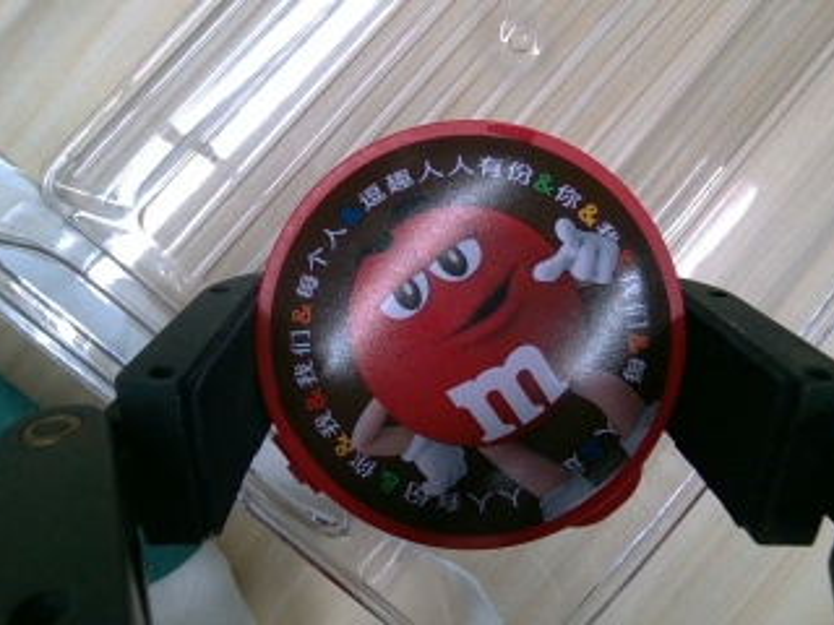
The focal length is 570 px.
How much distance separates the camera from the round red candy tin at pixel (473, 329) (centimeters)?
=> 8.4 centimeters
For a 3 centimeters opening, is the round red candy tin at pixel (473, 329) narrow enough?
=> no
